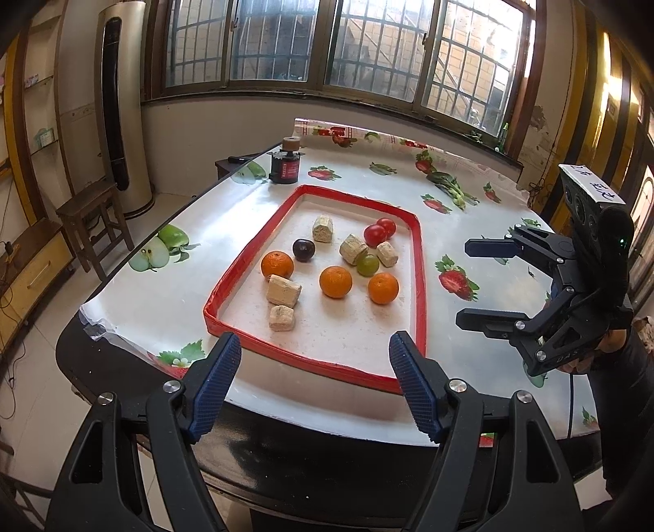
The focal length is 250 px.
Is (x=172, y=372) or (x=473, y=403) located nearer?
(x=473, y=403)

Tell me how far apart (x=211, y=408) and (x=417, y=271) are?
0.941 feet

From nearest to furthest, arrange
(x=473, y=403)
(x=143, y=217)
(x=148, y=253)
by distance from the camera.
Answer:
(x=473, y=403) → (x=148, y=253) → (x=143, y=217)

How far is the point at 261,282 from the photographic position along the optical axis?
278 millimetres

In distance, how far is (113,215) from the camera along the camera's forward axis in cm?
130.4

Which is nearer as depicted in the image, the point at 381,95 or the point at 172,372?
the point at 172,372

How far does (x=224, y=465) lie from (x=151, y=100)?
218.0 centimetres

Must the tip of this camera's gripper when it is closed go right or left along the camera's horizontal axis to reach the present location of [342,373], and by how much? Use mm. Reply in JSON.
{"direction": "right", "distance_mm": 23}

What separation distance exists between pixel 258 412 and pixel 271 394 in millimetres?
25

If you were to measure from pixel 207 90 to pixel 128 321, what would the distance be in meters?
1.82

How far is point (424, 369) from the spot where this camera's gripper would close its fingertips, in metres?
0.06

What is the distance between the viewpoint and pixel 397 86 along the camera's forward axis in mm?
1225

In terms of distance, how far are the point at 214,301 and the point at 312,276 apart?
0.12m

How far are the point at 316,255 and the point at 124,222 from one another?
1.49 m

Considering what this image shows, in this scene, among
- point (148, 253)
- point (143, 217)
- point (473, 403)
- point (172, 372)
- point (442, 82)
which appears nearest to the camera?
point (473, 403)

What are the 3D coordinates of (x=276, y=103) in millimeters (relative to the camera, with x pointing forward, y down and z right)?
(1280, -1000, -230)

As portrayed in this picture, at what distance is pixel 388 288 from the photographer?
10.21 inches

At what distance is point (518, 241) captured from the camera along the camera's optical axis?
0.589 ft

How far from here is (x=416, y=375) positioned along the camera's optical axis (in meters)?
0.08

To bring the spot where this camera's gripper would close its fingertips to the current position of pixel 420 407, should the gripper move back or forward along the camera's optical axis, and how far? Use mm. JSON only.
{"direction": "back", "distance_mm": 56}

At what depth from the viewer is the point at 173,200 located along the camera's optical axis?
70.33 inches

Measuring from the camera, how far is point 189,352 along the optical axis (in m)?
0.20

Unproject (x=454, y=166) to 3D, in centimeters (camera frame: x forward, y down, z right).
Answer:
(67.2, -32.6, 45.1)

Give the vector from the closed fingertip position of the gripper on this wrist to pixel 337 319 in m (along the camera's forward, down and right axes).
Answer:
(0.124, 0.018, 0.024)

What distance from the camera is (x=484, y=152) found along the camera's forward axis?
114.7 centimetres

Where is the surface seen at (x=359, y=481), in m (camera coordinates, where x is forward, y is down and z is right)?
(0.138, 0.161, 0.035)

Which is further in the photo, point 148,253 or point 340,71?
point 340,71
